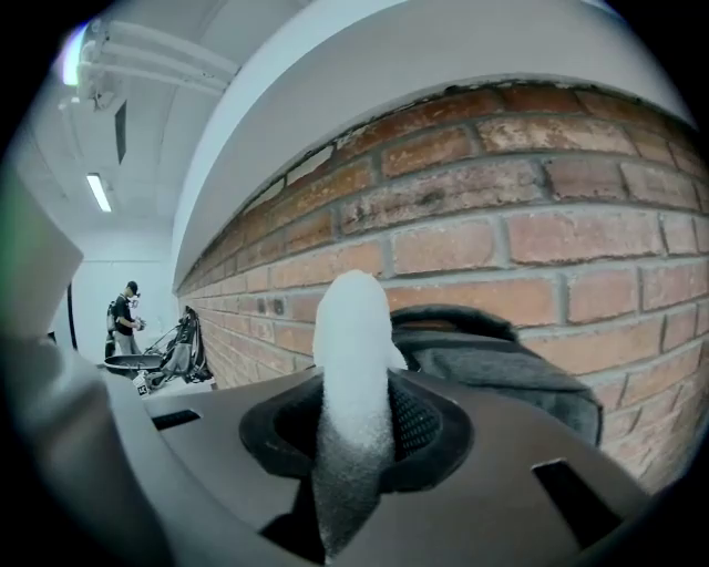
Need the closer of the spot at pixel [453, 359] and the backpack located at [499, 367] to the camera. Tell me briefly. The backpack located at [499, 367].
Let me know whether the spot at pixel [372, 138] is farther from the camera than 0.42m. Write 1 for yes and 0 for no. 0
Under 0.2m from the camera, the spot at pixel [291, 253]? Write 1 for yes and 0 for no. 0
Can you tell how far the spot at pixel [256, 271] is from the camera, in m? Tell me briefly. The camera is 0.34m from the spot at pixel [256, 271].
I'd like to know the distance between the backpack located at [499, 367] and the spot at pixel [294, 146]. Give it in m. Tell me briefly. They're about 0.32m apart.
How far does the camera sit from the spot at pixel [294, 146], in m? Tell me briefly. 0.18m.
